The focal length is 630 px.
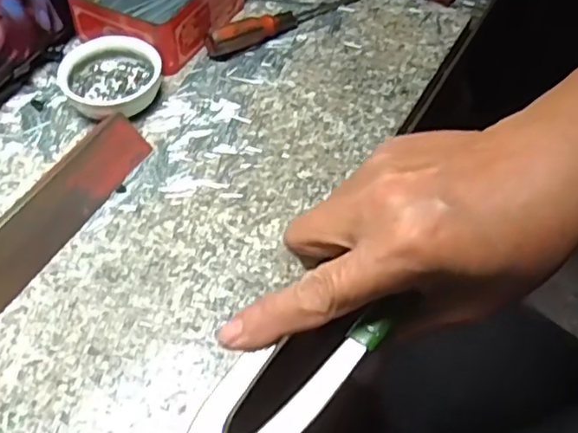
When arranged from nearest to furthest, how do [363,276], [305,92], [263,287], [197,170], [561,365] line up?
[363,276]
[263,287]
[197,170]
[305,92]
[561,365]

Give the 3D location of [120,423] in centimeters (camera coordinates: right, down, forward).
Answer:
(-8.6, 10.5, 32.2)

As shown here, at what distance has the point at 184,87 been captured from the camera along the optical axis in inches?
18.93

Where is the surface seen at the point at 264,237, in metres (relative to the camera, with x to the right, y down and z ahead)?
(-0.016, 0.013, 0.396)

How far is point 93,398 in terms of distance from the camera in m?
0.330

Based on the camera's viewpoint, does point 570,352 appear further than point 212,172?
Yes

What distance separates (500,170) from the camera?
0.251 metres

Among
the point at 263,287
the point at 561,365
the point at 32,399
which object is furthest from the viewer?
the point at 561,365

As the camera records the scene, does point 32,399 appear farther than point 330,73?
No

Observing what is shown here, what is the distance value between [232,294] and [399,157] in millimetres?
152

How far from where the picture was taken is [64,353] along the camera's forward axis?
34.5 cm

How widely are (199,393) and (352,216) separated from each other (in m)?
0.141

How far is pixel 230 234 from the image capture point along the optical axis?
39.7 cm

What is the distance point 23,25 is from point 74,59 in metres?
0.050

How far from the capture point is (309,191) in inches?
16.54

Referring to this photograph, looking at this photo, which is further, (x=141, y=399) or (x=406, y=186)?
(x=141, y=399)

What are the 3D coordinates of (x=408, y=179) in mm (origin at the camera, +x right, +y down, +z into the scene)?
(46, -15, 247)

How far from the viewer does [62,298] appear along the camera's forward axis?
1.198 ft

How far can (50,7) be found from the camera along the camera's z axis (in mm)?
483

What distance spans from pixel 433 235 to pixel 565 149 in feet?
0.220

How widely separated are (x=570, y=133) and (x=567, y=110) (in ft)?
0.053

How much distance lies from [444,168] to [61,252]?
244mm

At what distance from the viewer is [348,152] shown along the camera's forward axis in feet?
1.453
